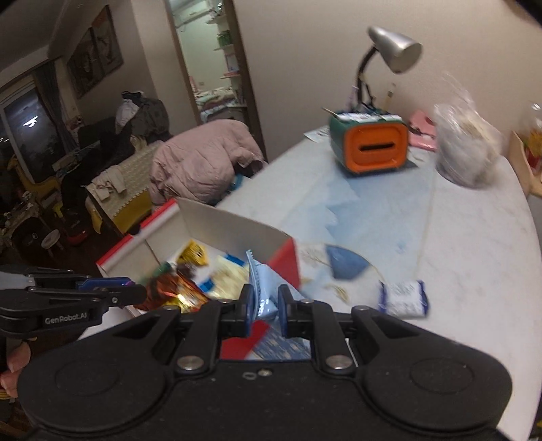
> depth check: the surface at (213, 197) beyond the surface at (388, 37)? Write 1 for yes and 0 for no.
1
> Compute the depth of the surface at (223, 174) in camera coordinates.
41.2in
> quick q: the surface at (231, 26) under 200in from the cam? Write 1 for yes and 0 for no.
1
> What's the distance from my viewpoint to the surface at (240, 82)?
109.1in
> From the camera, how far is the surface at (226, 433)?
1.4in
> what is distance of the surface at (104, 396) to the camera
1.5in
